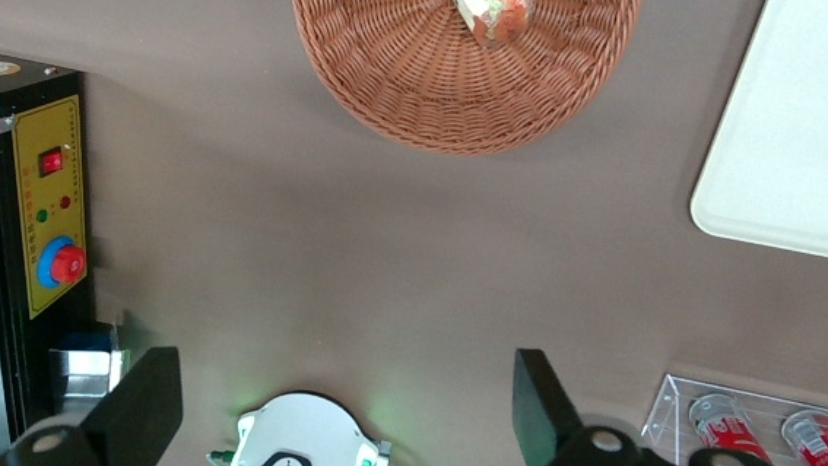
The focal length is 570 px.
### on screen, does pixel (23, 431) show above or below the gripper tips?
Below.

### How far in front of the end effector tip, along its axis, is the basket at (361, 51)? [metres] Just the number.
0.403

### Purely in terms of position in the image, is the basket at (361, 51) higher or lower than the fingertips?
Higher.

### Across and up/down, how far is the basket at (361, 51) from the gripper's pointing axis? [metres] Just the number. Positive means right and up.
-0.017, 0.106

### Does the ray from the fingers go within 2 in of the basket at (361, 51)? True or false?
False.

